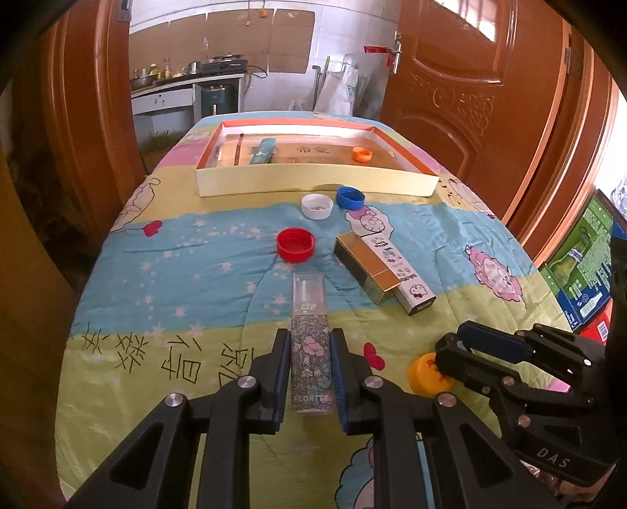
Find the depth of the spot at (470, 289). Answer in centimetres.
Around 18.6 cm.
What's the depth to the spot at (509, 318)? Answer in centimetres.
Around 16.9 cm.
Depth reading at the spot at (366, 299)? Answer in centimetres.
Around 17.0 cm.
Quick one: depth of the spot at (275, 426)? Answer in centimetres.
Around 6.7 cm.
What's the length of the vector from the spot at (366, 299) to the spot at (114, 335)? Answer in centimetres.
Around 18.3 cm.
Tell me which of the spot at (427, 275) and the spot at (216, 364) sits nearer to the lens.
The spot at (216, 364).
